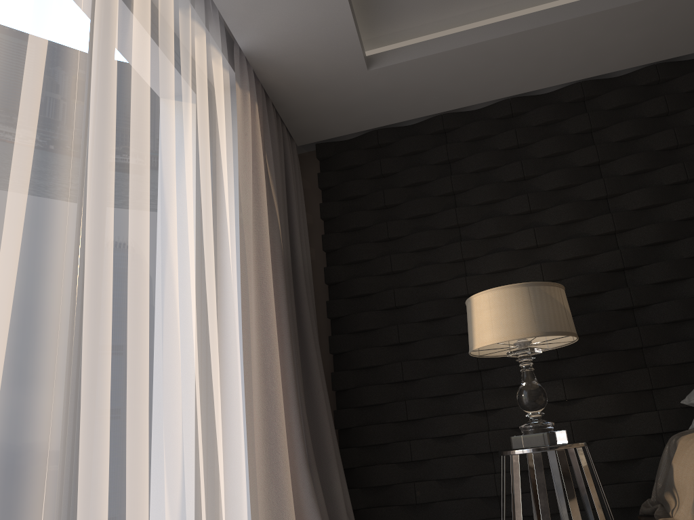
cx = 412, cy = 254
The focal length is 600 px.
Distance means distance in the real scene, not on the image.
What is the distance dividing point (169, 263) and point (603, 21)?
2.29 m

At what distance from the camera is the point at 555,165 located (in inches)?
128

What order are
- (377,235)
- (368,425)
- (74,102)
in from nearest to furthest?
1. (74,102)
2. (368,425)
3. (377,235)

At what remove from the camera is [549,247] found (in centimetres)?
314

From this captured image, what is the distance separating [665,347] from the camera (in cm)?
285

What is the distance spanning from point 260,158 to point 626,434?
2.15 m

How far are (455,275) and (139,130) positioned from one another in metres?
1.90

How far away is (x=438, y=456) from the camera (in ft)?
9.78

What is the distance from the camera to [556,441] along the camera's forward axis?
2.35 m

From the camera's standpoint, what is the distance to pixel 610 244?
121 inches

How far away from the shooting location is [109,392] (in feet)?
4.43

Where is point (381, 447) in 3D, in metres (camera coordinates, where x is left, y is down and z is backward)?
(0.16, 1.00, -3.07)

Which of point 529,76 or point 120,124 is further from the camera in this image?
point 529,76

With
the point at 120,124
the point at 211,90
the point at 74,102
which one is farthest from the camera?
the point at 211,90

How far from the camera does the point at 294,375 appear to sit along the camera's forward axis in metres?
2.56

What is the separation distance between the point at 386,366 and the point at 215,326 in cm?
126

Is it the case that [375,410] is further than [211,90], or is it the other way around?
[375,410]

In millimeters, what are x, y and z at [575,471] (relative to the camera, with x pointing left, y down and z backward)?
(-678, 910, -2492)

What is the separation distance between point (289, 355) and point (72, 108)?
1.43 meters

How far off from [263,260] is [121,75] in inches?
42.8

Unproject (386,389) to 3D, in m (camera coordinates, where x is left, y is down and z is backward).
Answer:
(0.14, 0.71, -3.13)

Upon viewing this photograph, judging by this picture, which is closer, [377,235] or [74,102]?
[74,102]

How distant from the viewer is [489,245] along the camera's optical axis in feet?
10.6
